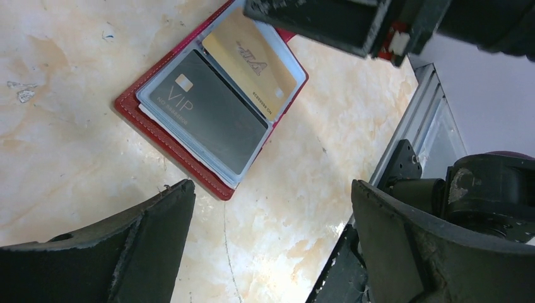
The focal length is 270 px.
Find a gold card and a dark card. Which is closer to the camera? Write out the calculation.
Gold card: at (235, 43), depth ~ 22.0 cm
Dark card: at (195, 97), depth ~ 19.5 cm
Comparison: 19.5 < 22.0
Closer to the camera: dark card
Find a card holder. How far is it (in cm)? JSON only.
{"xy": [127, 102], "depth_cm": 17.1}
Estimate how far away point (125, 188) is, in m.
0.170
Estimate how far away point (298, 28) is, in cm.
15.2
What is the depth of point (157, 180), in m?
0.183
